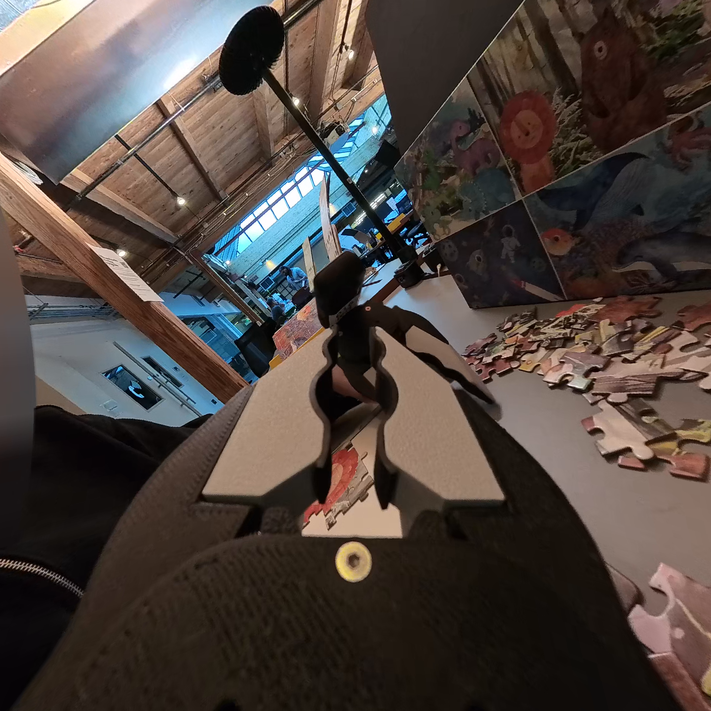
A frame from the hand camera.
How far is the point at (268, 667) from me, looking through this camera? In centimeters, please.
Close to 3.9 cm.
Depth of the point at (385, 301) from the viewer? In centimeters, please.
90.5 cm from the camera.
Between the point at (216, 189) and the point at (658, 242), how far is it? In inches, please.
It's about 237.7 in.
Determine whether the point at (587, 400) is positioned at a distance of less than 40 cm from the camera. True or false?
true
